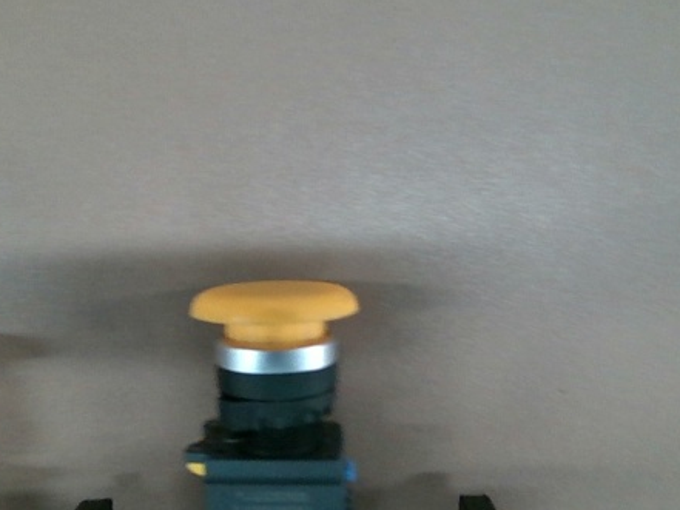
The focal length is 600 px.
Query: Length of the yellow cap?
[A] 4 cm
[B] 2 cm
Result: A
